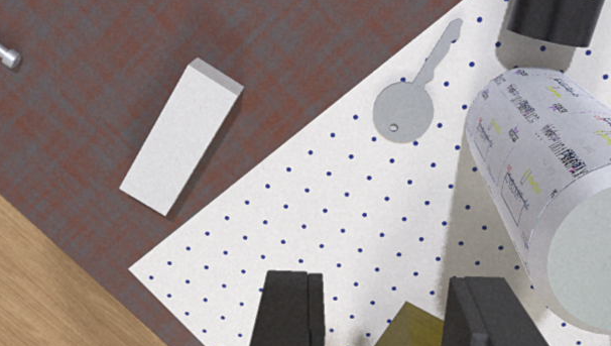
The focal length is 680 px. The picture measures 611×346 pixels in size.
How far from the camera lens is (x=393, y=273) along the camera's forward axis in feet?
1.111

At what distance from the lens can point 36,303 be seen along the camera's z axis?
48.35 inches

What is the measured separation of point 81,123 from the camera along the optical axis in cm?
32.5

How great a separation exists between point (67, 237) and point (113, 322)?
942mm

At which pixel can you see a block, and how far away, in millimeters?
(180, 135), 304 millimeters

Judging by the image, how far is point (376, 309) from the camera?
0.346 metres

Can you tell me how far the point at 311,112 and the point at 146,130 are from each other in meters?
0.079

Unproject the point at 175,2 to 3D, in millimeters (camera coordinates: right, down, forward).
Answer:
(-57, -75, 302)

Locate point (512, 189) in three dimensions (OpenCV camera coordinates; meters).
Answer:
(0.065, 0.005, 0.214)

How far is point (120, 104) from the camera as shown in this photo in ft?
1.051

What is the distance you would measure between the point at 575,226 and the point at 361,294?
0.576 feet

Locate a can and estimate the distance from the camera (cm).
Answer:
(595, 205), 17.8 cm

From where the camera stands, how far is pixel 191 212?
33.6 centimetres

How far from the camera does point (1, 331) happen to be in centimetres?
125.6

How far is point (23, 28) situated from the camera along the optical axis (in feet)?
1.023
